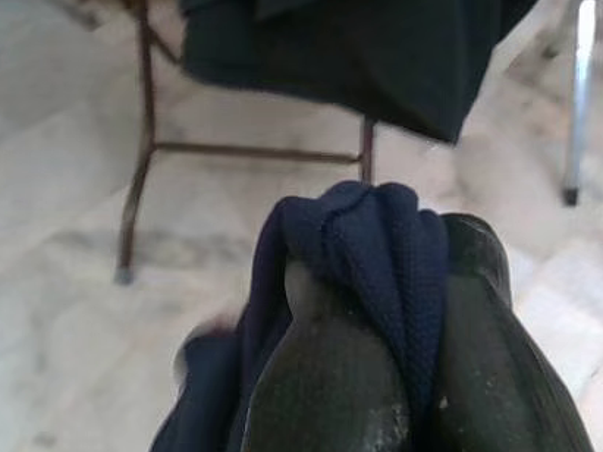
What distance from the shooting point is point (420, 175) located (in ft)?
3.521

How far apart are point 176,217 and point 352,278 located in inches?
40.04

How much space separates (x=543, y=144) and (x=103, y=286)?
2.723 ft

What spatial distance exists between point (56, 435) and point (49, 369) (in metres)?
0.105

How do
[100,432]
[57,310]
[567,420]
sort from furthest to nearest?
[57,310]
[100,432]
[567,420]

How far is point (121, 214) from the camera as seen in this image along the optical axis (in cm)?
107.6

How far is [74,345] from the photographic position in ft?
3.015

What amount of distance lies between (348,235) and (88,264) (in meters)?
1.011

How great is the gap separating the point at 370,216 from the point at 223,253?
3.060ft

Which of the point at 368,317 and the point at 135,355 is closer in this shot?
the point at 368,317

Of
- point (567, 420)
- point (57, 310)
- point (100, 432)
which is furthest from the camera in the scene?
point (57, 310)

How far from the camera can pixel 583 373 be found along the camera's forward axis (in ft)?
2.637

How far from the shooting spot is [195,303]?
938 millimetres

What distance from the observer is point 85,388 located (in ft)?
2.864

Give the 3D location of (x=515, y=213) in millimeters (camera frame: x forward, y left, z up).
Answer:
(993, -371, 21)

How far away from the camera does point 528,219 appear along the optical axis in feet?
3.226

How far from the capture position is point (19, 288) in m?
0.998

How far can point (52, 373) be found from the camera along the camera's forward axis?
0.895 metres

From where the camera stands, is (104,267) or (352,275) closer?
(352,275)

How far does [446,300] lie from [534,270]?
928 millimetres

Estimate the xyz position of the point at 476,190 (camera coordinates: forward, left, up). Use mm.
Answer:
(1036, -314, 64)

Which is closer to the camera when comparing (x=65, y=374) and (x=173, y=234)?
(x=65, y=374)

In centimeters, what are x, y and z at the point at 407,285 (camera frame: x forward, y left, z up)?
(6.4, -1.2, -0.7)
